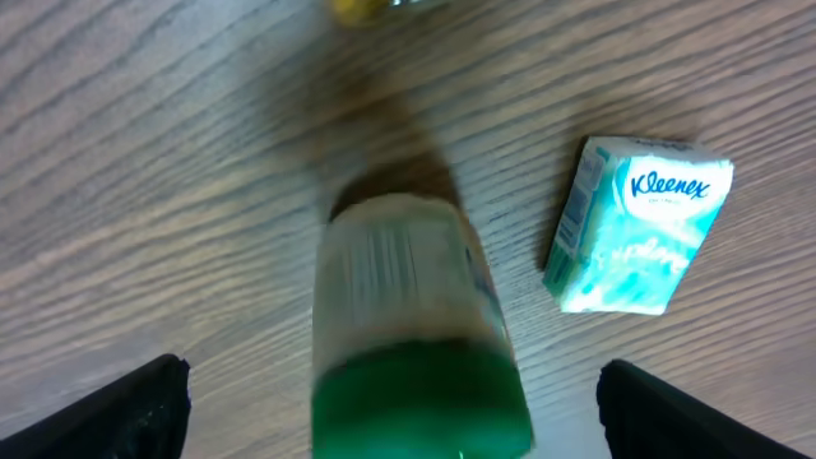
**Question:** How far in front of the tool tip does the small teal box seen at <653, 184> sit along the tool axis, ignoring sideways offset? (Unit: centimetres) Number only.
**Answer:** 7.3

**Question:** Estimate the distance between the fingertips and the green-lidded jar seen at <417, 395>. (Unit: centimetres) Number only.
**Answer:** 1.1

**Question:** Is it an upward or downward move in the gripper's image to point at the small teal box?
**Answer:** up

**Question:** Does the small teal box sit on the left-hand side of the gripper in this picture?
**Answer:** no

